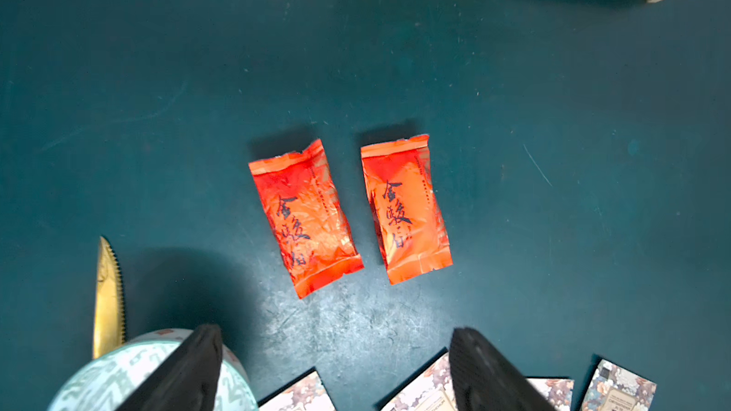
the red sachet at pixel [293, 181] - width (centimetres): 4.9
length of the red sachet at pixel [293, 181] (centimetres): 9.3
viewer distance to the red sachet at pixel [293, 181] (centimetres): 21.6
